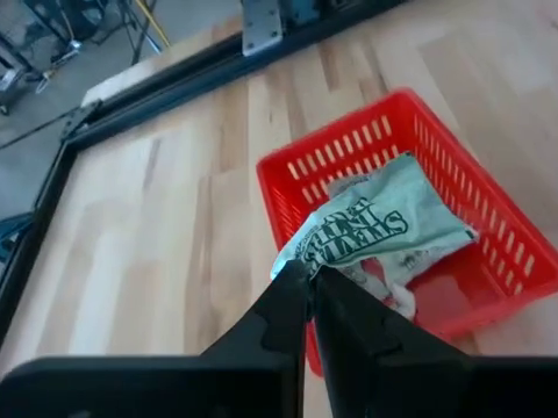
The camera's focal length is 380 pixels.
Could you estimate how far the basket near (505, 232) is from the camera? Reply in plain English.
Looks like 17.6 centimeters.
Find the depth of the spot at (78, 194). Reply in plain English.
Close to 45.5 centimeters.
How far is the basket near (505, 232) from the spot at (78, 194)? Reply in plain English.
Best guess: 44.9 centimeters.
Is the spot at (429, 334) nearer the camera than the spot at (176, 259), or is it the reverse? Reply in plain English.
The spot at (429, 334).
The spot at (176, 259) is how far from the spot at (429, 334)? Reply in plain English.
Estimated: 28.2 centimeters.
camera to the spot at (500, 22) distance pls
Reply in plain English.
31.7 centimeters, roughly.
